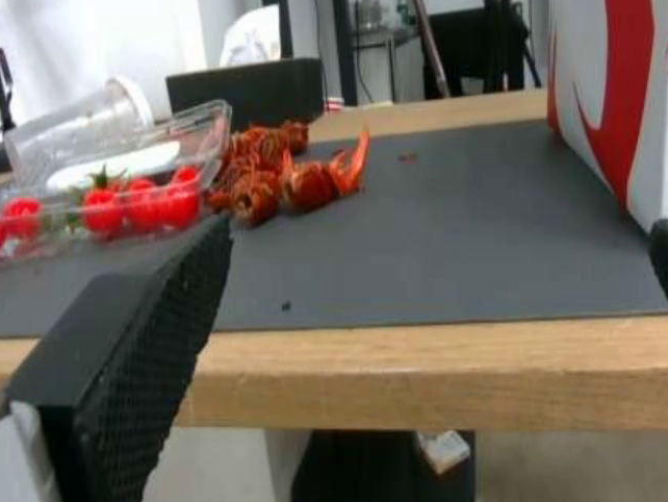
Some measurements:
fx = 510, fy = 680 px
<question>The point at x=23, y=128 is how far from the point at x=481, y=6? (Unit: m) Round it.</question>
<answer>2.36 m</answer>
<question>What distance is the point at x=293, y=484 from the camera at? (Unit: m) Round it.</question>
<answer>1.29 m</answer>
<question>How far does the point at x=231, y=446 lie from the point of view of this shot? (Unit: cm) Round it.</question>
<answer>120 cm</answer>
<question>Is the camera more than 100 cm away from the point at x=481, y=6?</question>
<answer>yes</answer>
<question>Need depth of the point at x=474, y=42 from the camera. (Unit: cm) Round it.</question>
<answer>254 cm</answer>
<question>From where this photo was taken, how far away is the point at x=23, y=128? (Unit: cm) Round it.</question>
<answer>64 cm</answer>
